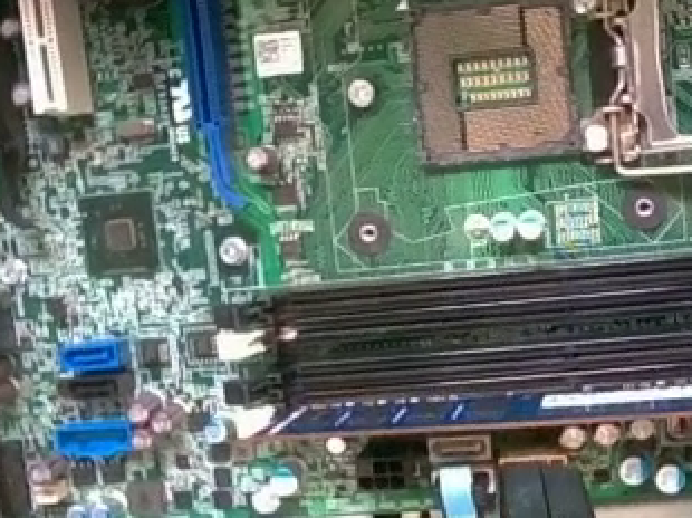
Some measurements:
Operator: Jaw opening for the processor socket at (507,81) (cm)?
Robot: ~4.1 cm
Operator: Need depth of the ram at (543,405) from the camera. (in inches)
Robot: ~8.6 in
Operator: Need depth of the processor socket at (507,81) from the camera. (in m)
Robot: ~0.235 m
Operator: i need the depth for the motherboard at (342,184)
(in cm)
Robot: ~24.3 cm
